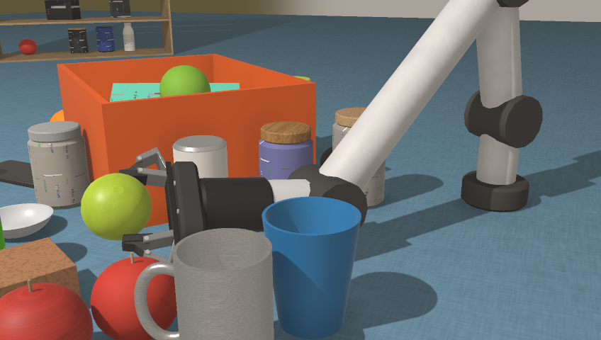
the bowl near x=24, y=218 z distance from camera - 77 cm
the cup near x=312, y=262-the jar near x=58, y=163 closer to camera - the cup
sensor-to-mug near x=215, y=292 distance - 42 cm
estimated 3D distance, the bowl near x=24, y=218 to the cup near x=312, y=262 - 48 cm
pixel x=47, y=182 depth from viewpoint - 80 cm
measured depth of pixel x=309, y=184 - 64 cm
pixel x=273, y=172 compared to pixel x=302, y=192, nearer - pixel x=302, y=192
